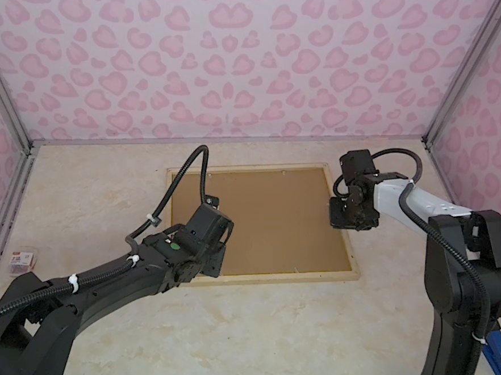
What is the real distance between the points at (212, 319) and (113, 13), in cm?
71.7
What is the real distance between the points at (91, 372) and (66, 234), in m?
0.34
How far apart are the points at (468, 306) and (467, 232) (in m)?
0.10
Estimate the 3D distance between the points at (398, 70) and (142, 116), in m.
0.69
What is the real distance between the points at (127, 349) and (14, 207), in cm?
50.3
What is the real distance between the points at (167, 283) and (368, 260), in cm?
54.7
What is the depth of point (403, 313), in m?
0.91
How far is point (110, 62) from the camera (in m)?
1.07
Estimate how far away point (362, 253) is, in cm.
98.8
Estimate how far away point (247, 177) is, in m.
1.13
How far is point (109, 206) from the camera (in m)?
1.08
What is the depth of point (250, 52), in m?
1.05
